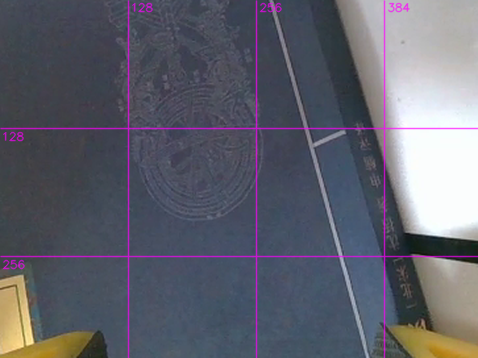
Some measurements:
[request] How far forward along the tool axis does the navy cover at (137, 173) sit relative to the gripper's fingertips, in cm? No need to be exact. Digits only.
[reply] 5
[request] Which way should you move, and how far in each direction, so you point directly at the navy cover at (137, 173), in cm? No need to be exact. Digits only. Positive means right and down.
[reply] (-3, -1)
